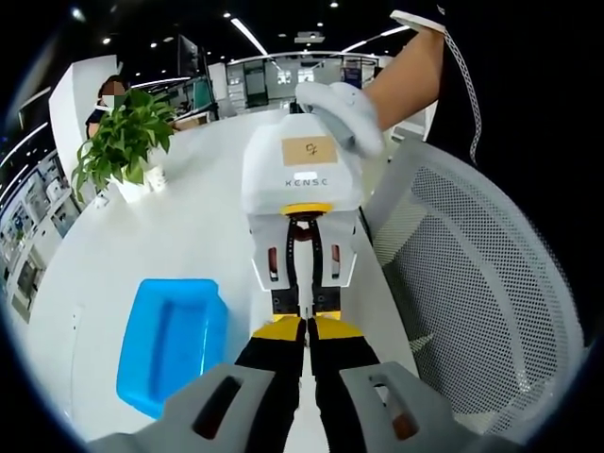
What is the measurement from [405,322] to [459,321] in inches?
3.25

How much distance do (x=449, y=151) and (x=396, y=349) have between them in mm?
251

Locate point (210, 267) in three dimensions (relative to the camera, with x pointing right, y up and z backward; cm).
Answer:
(-14.3, -6.0, -27.2)

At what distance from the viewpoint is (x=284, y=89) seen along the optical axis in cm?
461.8

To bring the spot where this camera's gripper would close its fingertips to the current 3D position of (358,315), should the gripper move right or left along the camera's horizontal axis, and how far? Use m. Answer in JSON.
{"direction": "right", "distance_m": 0.057}

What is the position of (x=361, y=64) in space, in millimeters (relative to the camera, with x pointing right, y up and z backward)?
(1511, 4403, -3901)

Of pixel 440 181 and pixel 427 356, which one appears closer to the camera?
pixel 427 356

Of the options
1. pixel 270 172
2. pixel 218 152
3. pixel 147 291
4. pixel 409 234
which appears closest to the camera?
pixel 270 172

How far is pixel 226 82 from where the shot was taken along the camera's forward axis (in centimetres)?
422.5

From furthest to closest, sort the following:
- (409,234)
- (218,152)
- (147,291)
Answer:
(218,152), (409,234), (147,291)

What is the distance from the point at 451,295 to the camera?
17.7 centimetres

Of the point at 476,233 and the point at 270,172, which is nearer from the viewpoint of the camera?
the point at 270,172

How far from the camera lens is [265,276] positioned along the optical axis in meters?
0.15

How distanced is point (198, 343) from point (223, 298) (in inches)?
2.76

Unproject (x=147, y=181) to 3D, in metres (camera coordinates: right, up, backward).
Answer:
(-0.470, 0.136, -0.444)

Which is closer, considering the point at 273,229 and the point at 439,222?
the point at 273,229

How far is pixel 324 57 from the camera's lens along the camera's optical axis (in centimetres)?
399.8

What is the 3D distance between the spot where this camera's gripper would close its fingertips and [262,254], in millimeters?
64

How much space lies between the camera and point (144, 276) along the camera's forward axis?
25.3cm

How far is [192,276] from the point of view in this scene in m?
0.26

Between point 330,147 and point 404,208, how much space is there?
22.8cm

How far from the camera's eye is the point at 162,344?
171mm

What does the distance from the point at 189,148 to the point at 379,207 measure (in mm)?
910

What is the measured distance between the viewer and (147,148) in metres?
0.42

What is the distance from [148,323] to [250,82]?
6.13 m

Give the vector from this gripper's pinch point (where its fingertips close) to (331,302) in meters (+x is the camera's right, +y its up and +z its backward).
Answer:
(0.017, -0.002, -0.036)

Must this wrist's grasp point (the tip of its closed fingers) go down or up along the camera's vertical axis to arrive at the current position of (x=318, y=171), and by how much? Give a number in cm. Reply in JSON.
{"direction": "up", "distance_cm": 8.9}
